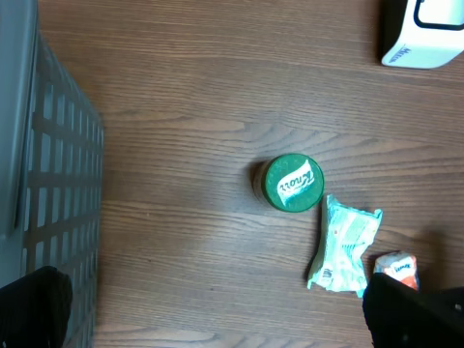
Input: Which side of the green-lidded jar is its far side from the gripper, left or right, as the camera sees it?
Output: Right
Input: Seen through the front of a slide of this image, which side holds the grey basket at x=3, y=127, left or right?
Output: Left
